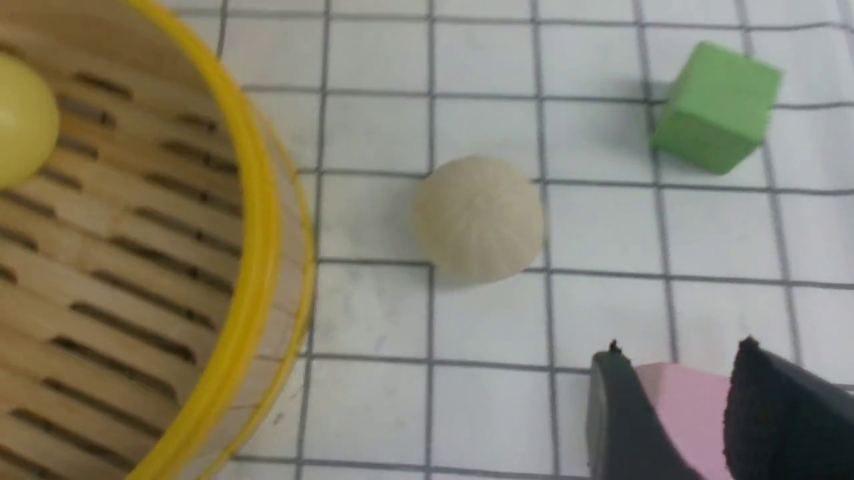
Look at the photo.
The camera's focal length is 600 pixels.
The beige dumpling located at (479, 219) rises 4 cm from the work surface.
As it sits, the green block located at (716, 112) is 4 cm tall.
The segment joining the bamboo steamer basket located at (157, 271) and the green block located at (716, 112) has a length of 22 cm.
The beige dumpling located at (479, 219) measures 5 cm across.
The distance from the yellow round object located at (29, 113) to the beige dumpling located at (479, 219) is 17 cm.
